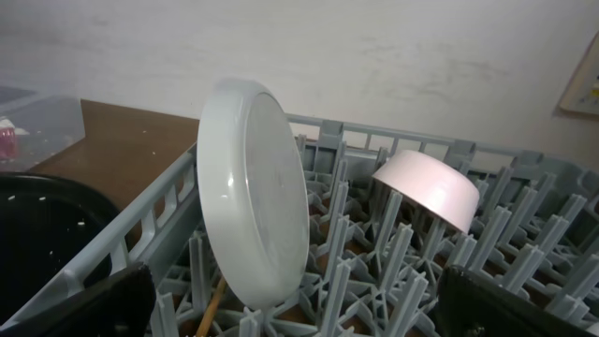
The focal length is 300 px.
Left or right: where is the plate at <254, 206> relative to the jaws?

left

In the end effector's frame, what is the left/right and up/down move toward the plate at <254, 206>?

left 2.6 centimetres, down 2.6 centimetres

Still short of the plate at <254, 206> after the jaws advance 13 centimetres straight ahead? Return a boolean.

false

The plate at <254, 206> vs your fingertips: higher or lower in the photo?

higher

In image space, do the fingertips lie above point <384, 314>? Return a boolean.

true

